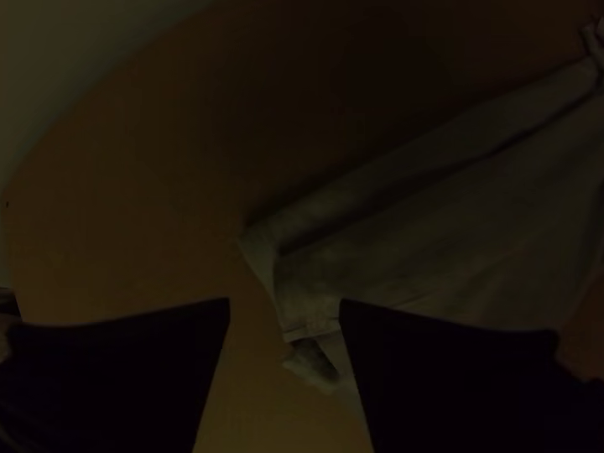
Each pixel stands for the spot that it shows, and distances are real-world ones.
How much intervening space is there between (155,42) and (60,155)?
14.1 centimetres

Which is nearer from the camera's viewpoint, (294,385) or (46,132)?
(294,385)

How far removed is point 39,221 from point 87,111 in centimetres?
11.8

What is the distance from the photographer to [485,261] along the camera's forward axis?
5.37 inches

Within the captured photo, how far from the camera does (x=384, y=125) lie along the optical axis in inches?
6.76

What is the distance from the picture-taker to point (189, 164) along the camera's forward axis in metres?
0.183

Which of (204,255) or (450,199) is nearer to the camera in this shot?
(450,199)

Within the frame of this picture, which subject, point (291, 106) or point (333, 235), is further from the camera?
point (291, 106)

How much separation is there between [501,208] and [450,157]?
4.3cm

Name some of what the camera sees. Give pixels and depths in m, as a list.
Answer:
- t-shirt (446, 235): 0.137 m

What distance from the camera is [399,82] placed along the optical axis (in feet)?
0.570

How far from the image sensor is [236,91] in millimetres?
185

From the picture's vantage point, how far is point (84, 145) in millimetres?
197

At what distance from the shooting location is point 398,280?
5.26 inches

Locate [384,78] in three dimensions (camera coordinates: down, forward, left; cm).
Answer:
(-10.1, 17.5, -5.8)

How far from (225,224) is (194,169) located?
44mm

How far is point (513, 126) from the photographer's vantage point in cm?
15.0

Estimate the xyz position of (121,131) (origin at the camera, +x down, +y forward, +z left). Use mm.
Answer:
(-79, 193, 145)
